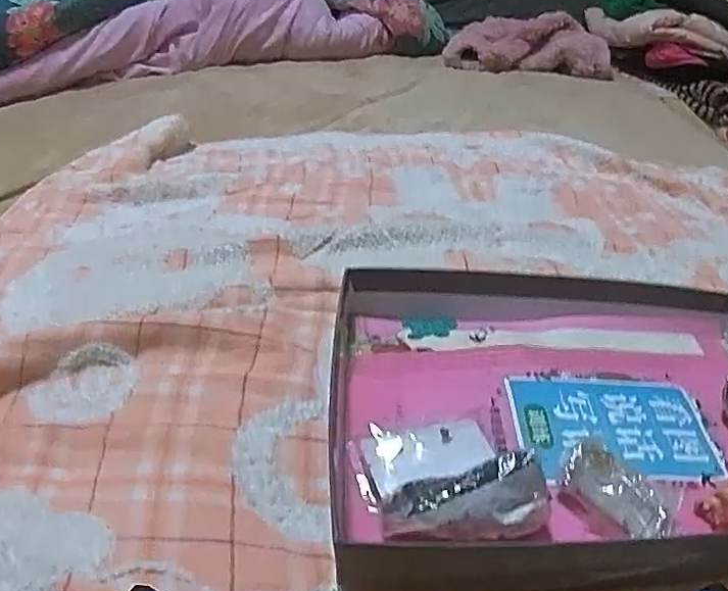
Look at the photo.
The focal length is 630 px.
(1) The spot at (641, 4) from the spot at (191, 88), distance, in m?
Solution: ~1.284 metres
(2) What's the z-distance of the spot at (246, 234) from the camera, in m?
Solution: ~0.541 metres
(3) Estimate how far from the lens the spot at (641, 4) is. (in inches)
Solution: ~62.9 inches
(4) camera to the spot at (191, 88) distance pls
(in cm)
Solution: ~120.1 centimetres
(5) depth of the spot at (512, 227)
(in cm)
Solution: ~58.1 centimetres
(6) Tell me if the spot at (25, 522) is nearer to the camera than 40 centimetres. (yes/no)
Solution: yes
